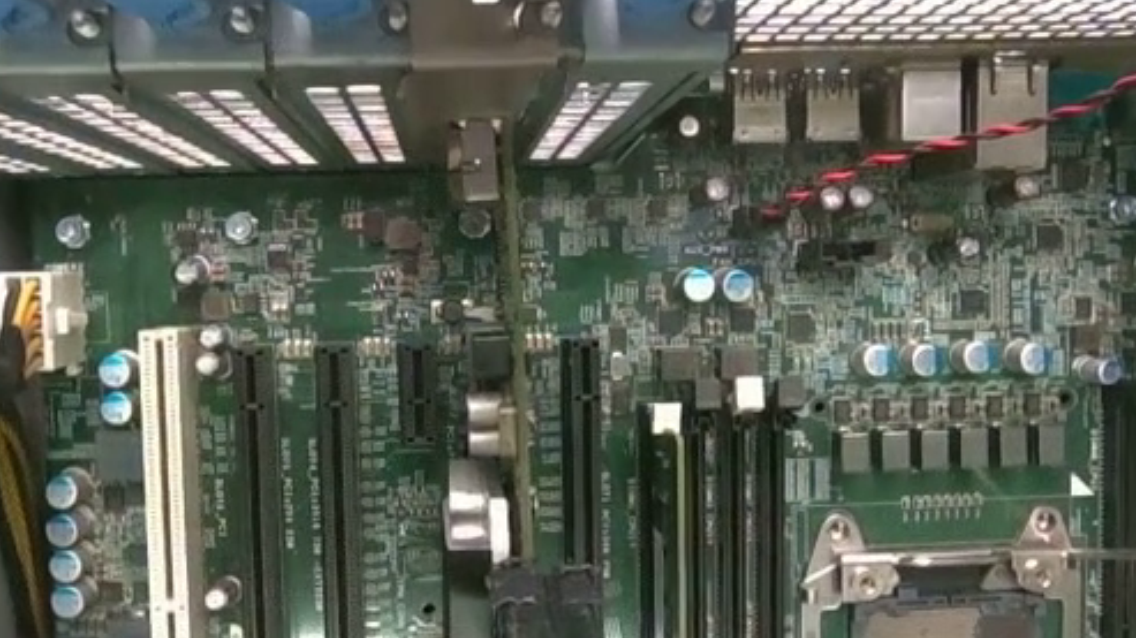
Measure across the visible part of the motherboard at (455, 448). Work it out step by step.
True size: about 27.5 cm
Opposite edges: (50, 461), (1110, 429)
Size in pixels = sqrt((1110 - 50)^2 + (461 - 429)^2) = 1060 px
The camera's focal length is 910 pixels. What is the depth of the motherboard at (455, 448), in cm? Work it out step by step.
Depth = focal length * true size / size in pixels = 910 * 27.5 / 1060 = 23.6 cm
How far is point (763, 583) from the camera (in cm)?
23.3
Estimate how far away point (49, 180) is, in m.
0.225
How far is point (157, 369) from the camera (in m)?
0.214
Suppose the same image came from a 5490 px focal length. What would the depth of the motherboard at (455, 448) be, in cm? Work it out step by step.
Depth = focal length * true size / size in pixels = 5490 * 27.5 / 1060 = 142.4 cm
